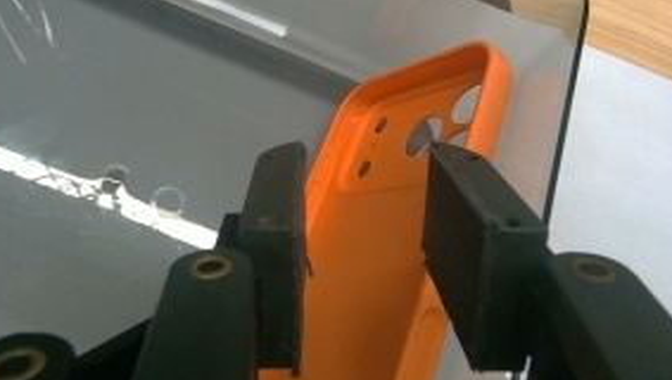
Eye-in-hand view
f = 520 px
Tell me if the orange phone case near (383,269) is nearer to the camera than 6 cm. No
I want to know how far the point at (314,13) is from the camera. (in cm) 23.3
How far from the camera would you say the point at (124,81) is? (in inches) 8.1
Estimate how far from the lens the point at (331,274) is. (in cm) 17.0
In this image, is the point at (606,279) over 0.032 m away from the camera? Yes
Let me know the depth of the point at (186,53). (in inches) 8.4
